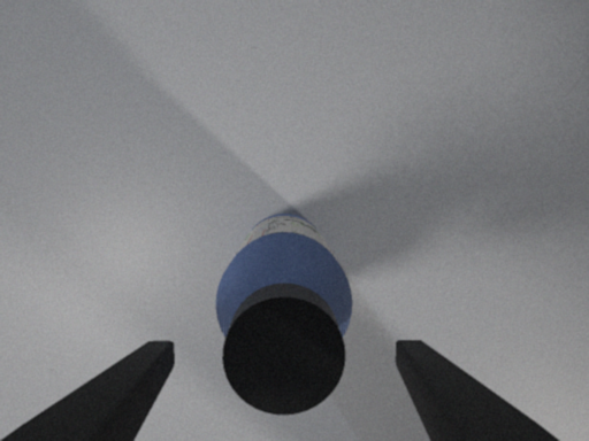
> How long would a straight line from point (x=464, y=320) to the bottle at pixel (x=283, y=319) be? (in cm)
Roughly 18 cm.
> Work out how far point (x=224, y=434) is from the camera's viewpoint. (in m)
It's roughly 0.24 m from the lens.
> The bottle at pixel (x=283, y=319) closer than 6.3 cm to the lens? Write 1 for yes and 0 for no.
0
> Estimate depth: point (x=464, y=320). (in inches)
Around 9 in.
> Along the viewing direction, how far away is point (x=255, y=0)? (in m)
About 0.22 m from the camera.
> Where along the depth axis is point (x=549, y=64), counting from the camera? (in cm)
Around 23 cm.
